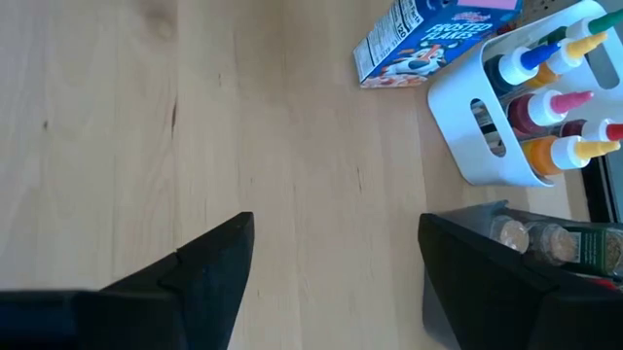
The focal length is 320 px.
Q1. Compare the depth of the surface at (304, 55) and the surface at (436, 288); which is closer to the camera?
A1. the surface at (436, 288)

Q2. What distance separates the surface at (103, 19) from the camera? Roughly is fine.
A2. 256 mm

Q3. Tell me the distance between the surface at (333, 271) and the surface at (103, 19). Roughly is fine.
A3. 287 mm

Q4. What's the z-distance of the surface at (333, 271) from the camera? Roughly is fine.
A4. 284 mm

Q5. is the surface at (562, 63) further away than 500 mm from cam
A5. no

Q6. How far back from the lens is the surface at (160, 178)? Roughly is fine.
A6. 252 mm

